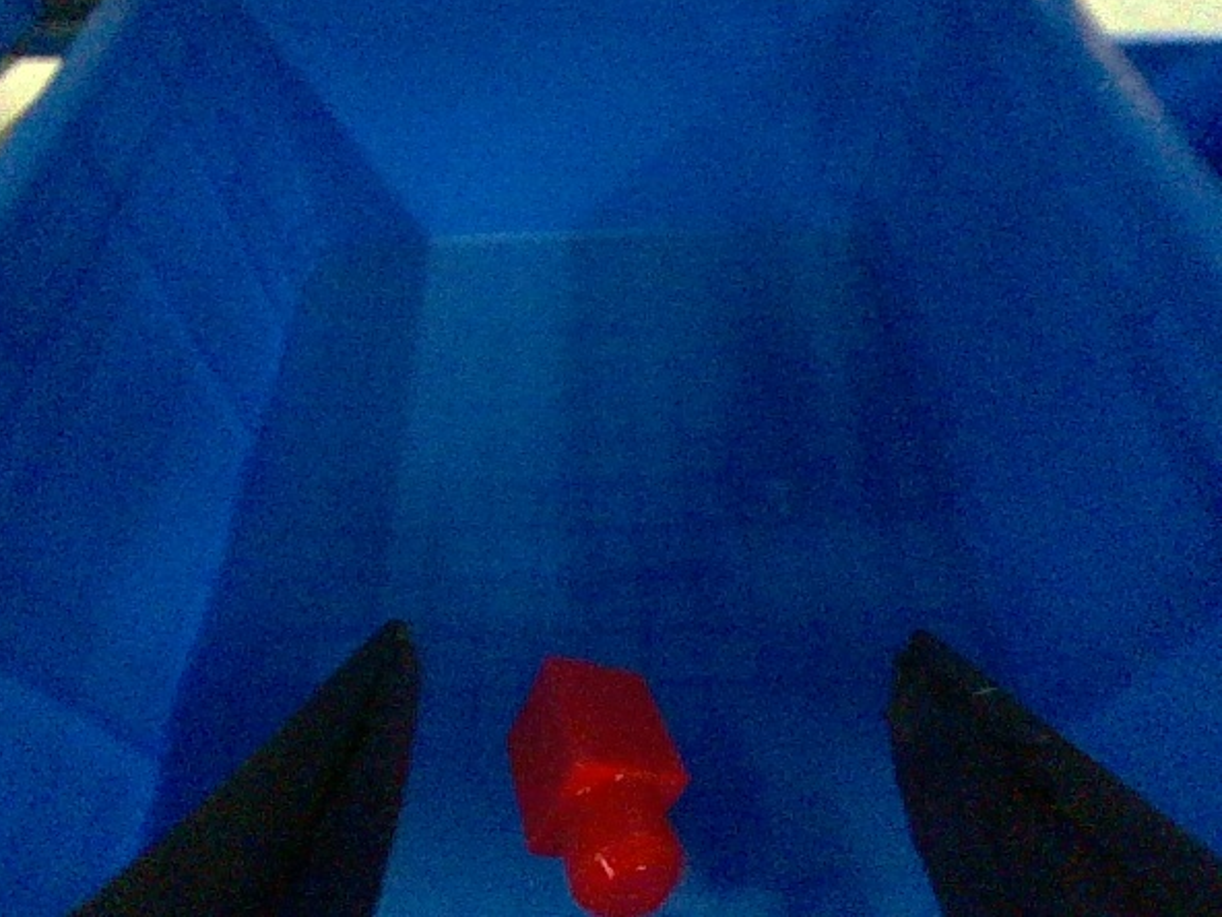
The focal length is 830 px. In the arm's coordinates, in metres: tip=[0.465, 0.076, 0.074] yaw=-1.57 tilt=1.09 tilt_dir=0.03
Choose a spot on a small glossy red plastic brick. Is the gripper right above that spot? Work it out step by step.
Small glossy red plastic brick: pixel (597, 781)
Spot straight below the gripper: (635, 805)
Gap right in the image ≈ -0.010 m
Gap up in the image ≈ 0.006 m
Image right, in the arm's axes = (cos(yaw), sin(yaw)) = (cos(-1.57), sin(-1.57)) = (0.001, -1.000)
Image up, in the arm's axes = (-sin(yaw), cos(yaw)) = (1.000, 0.001)
Move = gap right × image right + gap up × image up = -0.010 × (0.001, -1.000) + 0.006 × (1.000, 0.001) = (0.006, 0.010) m
New position = tip + move = (0.465, 0.076) + (0.006, 0.010) = (0.471, 0.086) m
Distance to move = √(0.006² + 0.010²) = 0.012 m
Lined up (within 0.02 m)? 0.012 < 0.02, so yes
